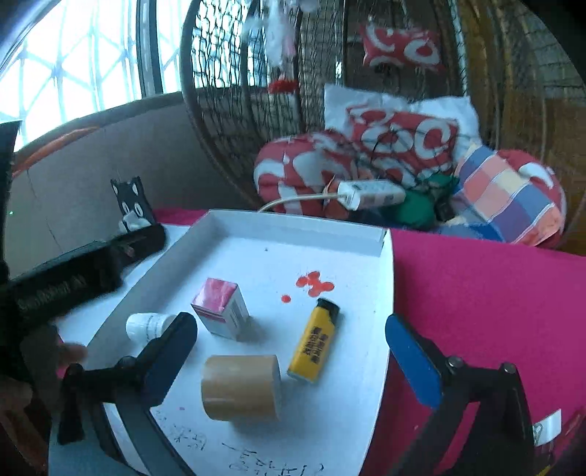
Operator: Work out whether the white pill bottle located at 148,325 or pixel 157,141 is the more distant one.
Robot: pixel 157,141
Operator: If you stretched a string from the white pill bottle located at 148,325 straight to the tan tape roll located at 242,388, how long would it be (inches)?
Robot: 4.4 inches
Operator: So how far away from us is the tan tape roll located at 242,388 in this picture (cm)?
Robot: 11.7 centimeters
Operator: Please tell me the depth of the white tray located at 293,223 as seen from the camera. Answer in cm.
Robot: 28.5 centimeters
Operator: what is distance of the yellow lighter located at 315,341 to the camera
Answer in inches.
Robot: 6.9 inches
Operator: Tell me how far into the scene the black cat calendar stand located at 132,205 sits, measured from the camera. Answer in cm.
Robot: 31.0 centimeters
